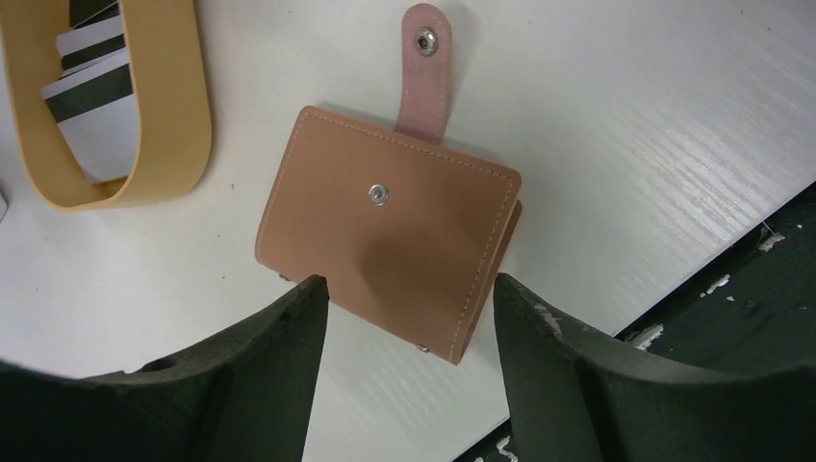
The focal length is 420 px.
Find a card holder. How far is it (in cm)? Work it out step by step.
Pixel: (392, 214)
Edge pixels: (349, 311), (447, 72)
Span in the image = sqrt((447 - 349)**2 + (311 - 72)**2) = 258 px
Actual span ~ 10.4 cm
Distance = focal length * actual span / span in the image = 420 * 10.4 / 258 = 16.9 cm
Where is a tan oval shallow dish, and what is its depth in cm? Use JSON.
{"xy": [160, 21], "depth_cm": 18.9}
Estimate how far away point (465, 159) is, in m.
0.153
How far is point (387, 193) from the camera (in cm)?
16.5
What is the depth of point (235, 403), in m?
0.071
